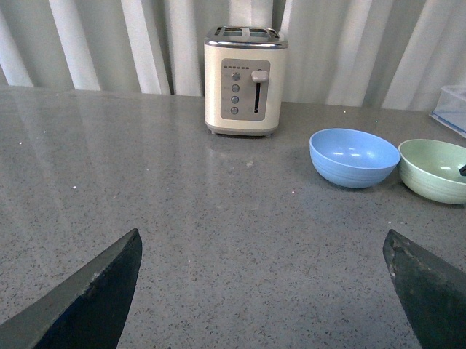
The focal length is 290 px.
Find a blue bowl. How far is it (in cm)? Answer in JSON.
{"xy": [352, 158], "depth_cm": 50.7}
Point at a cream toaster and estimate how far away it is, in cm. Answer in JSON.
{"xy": [245, 57], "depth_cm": 49.4}
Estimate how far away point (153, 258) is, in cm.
32.1
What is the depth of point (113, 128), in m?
0.617
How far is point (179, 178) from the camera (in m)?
0.459
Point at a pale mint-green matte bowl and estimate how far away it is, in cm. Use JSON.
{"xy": [429, 165], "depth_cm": 49.6}
